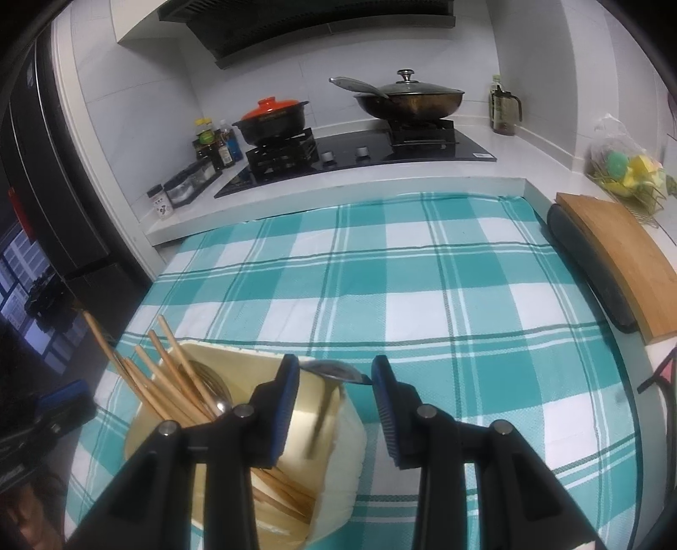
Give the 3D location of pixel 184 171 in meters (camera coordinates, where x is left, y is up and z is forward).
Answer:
(0.493, 0.398, 0.687)

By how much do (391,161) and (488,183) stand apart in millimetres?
226

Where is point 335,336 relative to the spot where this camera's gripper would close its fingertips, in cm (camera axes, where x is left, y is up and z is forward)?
(-0.1, -1.7, 18.8)

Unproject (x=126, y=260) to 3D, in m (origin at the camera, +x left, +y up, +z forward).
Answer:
(0.670, 0.104, 0.640)

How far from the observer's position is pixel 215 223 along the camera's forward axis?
23.43 inches

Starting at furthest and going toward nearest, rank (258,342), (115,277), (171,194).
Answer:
(115,277), (171,194), (258,342)

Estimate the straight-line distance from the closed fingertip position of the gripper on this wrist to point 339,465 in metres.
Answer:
0.07

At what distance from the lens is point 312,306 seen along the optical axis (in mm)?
359

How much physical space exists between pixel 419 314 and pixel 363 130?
858mm

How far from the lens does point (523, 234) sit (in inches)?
14.45

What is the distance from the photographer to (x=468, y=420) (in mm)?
206

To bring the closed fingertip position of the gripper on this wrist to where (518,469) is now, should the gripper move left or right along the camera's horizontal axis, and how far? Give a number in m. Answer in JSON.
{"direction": "right", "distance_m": 0.053}

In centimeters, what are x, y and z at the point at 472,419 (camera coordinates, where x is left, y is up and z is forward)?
(-13.6, -12.4, 20.6)

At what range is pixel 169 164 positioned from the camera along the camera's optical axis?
27.88 inches

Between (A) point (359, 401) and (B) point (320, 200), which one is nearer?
(A) point (359, 401)

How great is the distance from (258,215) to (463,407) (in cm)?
55.1

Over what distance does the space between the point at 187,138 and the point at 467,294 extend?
1.08m

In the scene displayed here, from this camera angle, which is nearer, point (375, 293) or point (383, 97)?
point (375, 293)

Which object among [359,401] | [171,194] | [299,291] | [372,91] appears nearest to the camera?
[359,401]

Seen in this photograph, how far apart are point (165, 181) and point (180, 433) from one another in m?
0.94

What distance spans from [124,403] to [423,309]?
1.591 feet

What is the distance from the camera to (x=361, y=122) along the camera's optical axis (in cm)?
85.2

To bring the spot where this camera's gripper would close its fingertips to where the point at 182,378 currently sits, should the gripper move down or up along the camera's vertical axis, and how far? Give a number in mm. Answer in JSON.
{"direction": "down", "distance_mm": 34}

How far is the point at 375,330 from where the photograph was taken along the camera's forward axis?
311 millimetres

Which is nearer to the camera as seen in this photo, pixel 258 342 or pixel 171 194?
pixel 258 342

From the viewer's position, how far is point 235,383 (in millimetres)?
195

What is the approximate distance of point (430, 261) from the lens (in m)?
0.37
